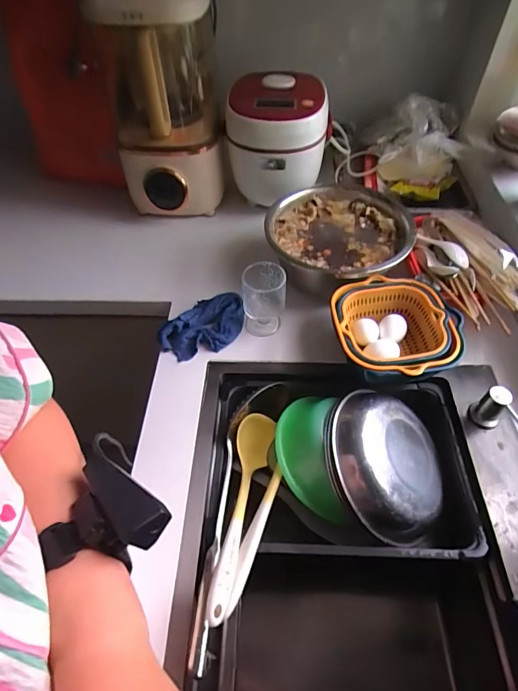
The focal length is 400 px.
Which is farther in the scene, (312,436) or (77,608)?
(312,436)

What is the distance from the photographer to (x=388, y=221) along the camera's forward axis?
737mm

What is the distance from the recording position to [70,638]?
0.742 ft

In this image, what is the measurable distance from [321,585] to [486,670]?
0.302 m

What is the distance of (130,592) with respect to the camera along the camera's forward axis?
0.872ft

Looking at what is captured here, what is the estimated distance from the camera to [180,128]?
83.8cm

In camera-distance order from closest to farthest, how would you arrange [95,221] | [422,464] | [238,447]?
1. [422,464]
2. [238,447]
3. [95,221]

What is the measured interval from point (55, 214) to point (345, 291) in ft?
2.503

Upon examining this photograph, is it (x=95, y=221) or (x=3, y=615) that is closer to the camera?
(x=3, y=615)

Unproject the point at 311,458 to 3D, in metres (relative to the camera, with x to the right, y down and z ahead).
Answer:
(0.072, 0.155, 0.554)

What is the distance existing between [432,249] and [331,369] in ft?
1.037

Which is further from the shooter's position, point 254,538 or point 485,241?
point 485,241

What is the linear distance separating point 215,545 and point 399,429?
0.942 ft

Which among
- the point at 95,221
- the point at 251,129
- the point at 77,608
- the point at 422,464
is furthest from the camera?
the point at 95,221

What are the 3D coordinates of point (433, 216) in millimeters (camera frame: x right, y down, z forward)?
(332, -245, 767)

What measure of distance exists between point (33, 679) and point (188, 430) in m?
0.461

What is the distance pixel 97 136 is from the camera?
862 millimetres

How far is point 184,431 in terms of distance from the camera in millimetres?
668

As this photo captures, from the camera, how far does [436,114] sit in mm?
870

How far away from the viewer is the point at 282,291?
62.9 centimetres

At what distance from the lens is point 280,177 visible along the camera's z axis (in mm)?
847

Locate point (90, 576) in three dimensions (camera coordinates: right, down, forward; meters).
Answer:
(-0.106, 0.146, 0.255)

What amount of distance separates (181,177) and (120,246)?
0.249 m
